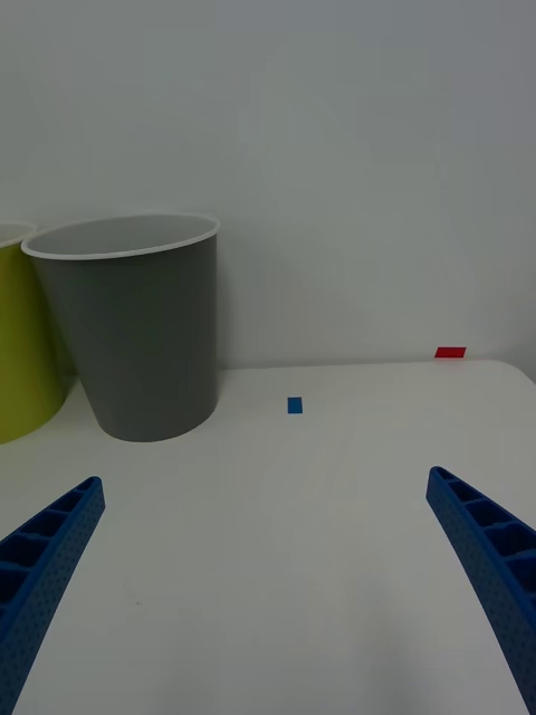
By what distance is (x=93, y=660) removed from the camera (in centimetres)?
30.4

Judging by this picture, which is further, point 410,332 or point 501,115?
point 410,332

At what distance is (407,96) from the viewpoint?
19.67 inches

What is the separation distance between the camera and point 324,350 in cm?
66.8

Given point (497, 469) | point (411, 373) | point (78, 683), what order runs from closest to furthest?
point (78, 683) → point (497, 469) → point (411, 373)

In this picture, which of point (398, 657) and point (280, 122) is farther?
point (280, 122)

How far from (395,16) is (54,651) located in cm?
66.4

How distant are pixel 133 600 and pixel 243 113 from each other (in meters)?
0.511

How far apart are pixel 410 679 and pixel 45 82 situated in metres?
0.664

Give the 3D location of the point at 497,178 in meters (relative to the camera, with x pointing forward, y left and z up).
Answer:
(0.545, -0.294, 0.229)

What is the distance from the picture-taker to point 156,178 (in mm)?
544

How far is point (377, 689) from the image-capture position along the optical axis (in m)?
0.283

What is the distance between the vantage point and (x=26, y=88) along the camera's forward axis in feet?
1.626

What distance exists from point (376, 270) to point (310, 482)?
0.311 m

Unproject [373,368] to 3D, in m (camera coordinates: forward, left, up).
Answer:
(0.657, -0.164, -0.011)

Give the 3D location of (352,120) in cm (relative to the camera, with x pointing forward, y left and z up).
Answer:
(51.2, -10.4, 28.3)

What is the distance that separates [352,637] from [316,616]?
0.029m

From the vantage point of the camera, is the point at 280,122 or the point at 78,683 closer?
the point at 78,683

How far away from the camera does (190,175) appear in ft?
1.781

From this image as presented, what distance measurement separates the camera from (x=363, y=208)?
56.3 centimetres

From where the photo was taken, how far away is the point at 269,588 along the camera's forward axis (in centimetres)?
34.9

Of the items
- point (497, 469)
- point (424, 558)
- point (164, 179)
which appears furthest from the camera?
point (164, 179)

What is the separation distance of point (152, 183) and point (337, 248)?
253 millimetres
